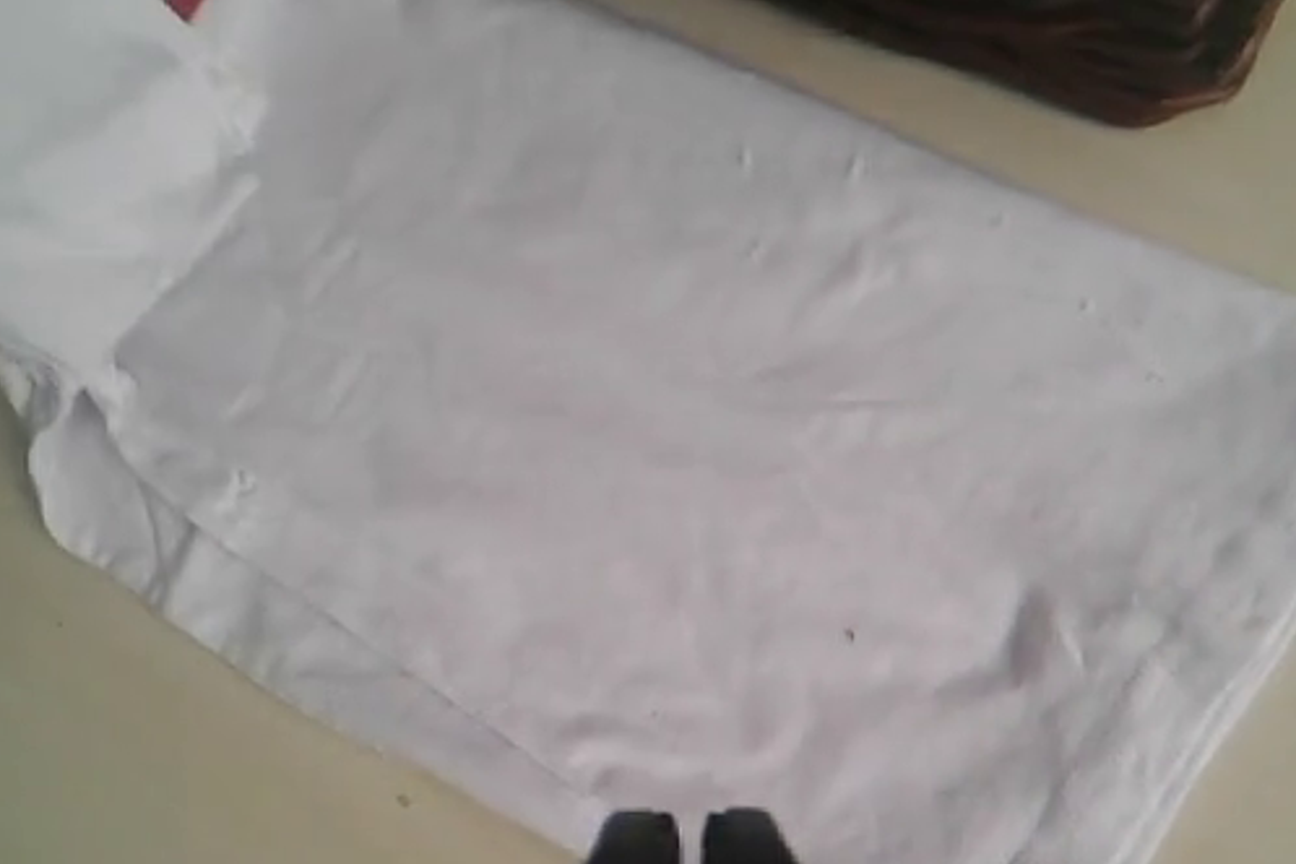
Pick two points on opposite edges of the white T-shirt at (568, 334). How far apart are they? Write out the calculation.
Physical size ≈ 23.5 cm
Endpoints: (356, 734), (714, 61)
Size in pixels = √((714 - 356)² + (734 - 61)²) = 762 px
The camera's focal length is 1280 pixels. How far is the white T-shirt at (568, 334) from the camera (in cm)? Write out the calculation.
Distance from the camera = focal length · physical size / size in pixels = 1280 · 23.5 / 762 = 39.5 cm
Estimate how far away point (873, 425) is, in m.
0.366
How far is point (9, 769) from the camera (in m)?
0.441
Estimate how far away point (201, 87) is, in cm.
44.7
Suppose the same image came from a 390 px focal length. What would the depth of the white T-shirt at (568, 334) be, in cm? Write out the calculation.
Distance from the camera = focal length · physical size / size in pixels = 390 · 23.5 / 762 = 12.0 cm
